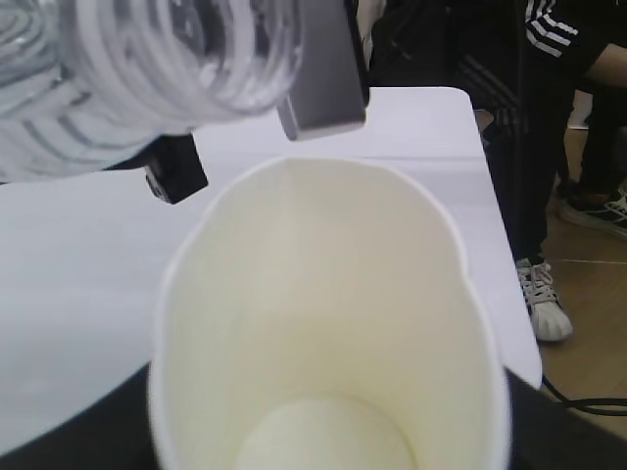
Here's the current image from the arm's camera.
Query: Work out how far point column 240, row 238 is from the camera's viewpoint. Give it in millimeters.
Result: ~113 millimeters
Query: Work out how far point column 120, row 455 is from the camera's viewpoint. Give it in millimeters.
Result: ~64 millimeters
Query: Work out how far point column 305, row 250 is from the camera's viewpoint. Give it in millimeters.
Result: ~125 millimeters
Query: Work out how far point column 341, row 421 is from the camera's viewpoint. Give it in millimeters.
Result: ~143 millimeters
